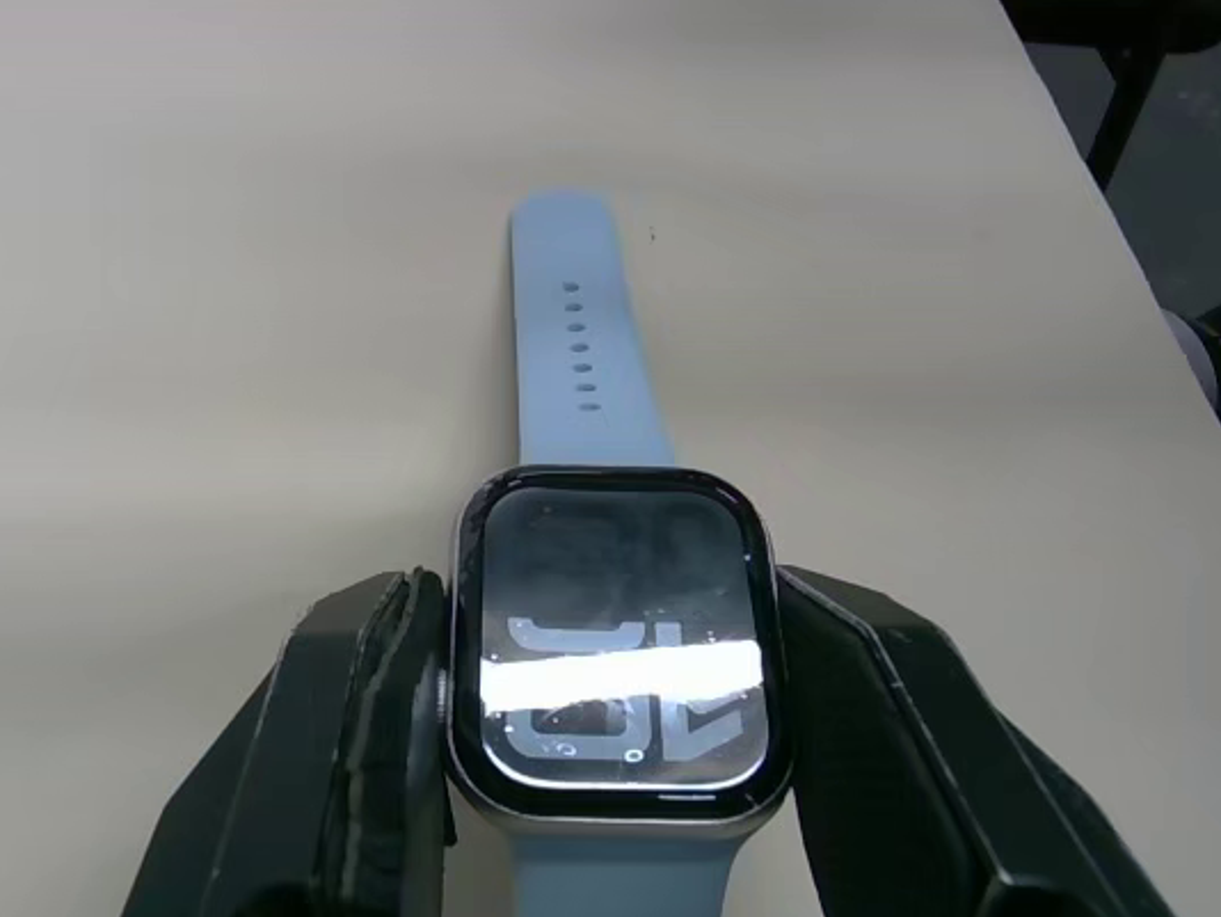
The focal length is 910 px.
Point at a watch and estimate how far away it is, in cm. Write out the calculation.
Pixel: (616, 737)
Edge pixels: (453, 639), (778, 639)
Size in the image = 778 - 453 = 325 px
Physical size ~ 3.2 cm
Depth = focal length * physical size / size in the image = 910 * 3.2 / 325 = 9.0 cm
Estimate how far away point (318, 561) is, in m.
0.139
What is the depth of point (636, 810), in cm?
8.0
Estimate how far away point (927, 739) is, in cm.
6.4
